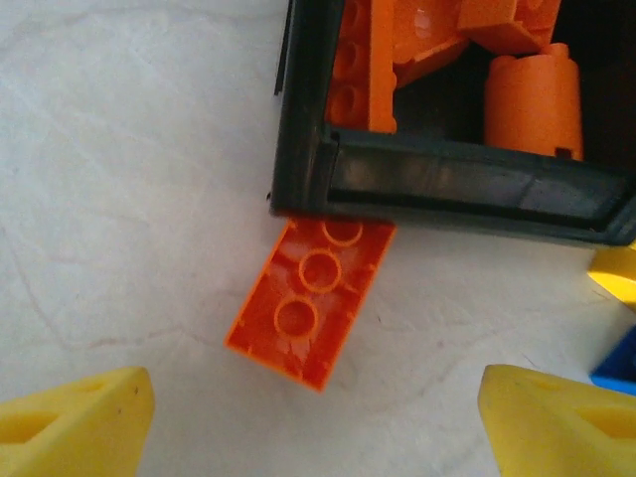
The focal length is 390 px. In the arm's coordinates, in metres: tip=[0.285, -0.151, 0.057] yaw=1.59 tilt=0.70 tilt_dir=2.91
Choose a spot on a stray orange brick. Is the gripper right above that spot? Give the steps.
Stray orange brick: pixel (313, 299)
Going straight down, the gripper lands at: (301, 377)
Error right in the image ≈ 0.003 m
Error up in the image ≈ 0.022 m
Image right, in the arm's axes = (cos(yaw), sin(yaw)) = (cos(1.59), sin(1.59)) = (-0.019, 1.000)
Image up, in the arm's axes = (-sin(yaw), cos(yaw)) = (-1.000, -0.019)
Move = error right × image right + error up × image up = 0.003 × (-0.019, 1.000) + 0.022 × (-1.000, -0.019) = (-0.022, 0.003) m
New position = tip + move = (0.285, -0.151) + (-0.022, 0.003) = (0.263, -0.148) m
Distance to move = √((-0.022)² + 0.003²) = 0.022 m
Lined up (within 0.02 m)? 0.022 ≥ 0.02, so no
